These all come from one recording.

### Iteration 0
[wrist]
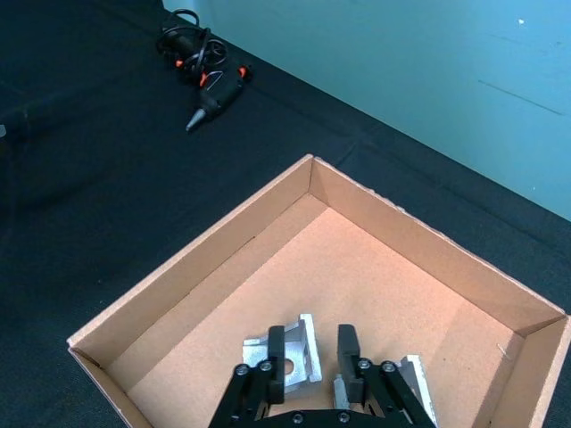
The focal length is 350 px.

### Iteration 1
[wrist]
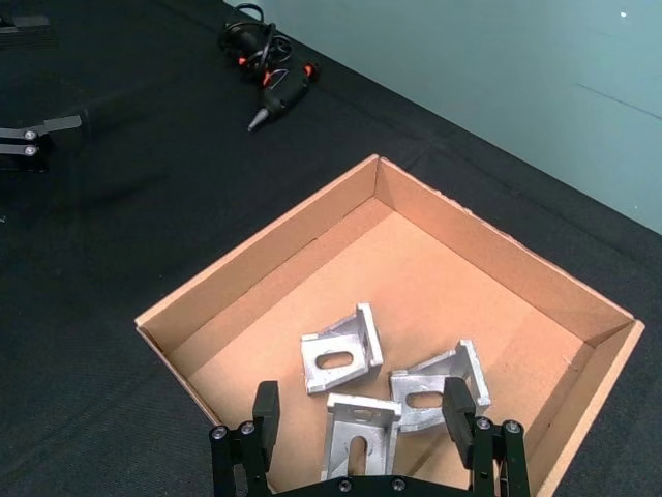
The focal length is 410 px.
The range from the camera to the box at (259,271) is eleven inches.
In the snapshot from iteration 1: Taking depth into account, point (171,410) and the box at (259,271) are four inches apart.
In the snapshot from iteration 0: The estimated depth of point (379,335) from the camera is nine inches.
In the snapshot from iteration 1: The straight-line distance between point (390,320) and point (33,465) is eight inches.
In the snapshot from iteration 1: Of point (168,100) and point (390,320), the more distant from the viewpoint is point (168,100).
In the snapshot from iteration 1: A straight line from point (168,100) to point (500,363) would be fifteen inches long.
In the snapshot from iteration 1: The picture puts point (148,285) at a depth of eleven inches.
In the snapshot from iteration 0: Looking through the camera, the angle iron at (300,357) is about seven inches away.
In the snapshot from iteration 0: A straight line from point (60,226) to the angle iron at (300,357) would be eight inches long.
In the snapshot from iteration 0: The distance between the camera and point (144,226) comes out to eleven inches.
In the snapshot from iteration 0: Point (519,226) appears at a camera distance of twelve inches.
